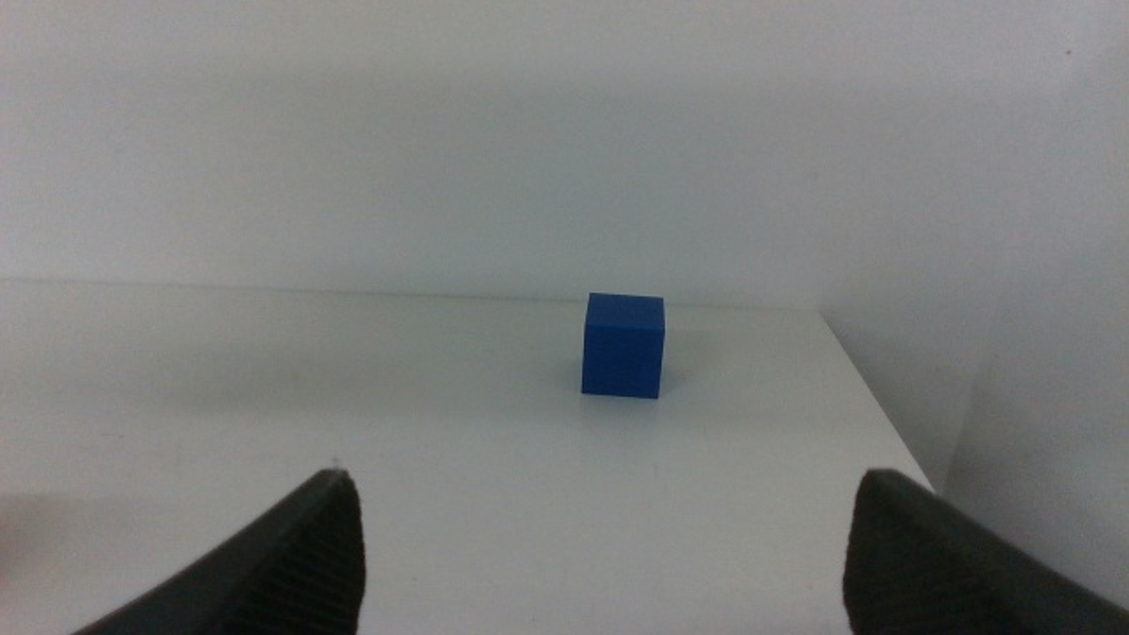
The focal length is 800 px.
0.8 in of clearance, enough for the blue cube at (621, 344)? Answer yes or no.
no
